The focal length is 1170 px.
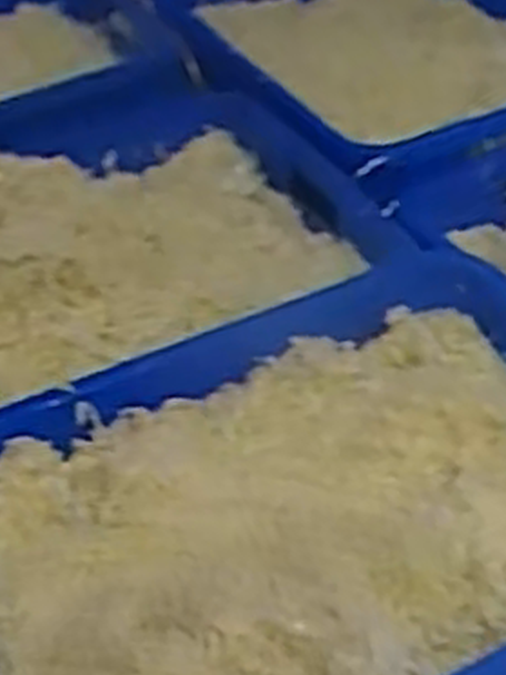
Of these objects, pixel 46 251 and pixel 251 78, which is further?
pixel 251 78

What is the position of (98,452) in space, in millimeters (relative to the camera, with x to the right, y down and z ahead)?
(-128, 96, 983)

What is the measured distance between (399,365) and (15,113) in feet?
1.84

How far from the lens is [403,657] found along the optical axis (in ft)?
2.55

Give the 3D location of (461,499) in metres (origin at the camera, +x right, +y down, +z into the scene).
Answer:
(0.160, 0.123, 0.883)

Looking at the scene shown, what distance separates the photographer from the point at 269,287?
115.0 centimetres

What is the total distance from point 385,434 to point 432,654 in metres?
0.20

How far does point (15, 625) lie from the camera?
86.0cm

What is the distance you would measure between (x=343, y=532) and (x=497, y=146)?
2.011 ft

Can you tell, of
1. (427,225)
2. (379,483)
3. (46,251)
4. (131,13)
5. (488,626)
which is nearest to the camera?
(488,626)

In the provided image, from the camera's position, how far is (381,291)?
3.428 feet

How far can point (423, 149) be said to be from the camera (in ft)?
4.28

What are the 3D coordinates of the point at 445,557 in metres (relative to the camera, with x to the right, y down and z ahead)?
(0.140, 0.159, 0.835)

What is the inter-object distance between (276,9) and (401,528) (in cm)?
96.6

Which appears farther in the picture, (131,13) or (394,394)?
(131,13)

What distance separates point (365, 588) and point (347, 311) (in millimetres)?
301

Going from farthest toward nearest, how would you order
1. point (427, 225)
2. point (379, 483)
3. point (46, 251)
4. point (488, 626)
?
point (427, 225), point (46, 251), point (379, 483), point (488, 626)

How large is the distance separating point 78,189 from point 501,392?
1.591 feet

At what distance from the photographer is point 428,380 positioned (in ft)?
3.28

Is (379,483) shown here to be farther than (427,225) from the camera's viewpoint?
No

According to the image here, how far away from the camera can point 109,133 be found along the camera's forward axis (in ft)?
4.64

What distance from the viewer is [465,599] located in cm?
83.3

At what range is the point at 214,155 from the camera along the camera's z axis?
136.1 centimetres
